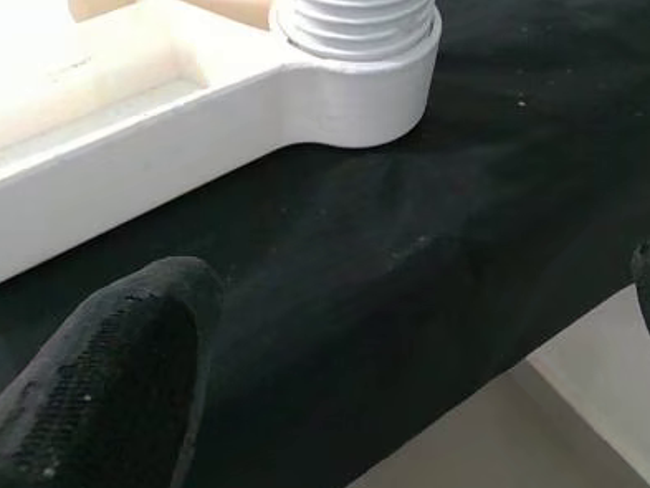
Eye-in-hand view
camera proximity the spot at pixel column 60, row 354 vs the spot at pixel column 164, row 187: spot at pixel column 60, row 354
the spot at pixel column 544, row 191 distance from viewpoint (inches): 9
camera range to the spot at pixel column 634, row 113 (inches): 10
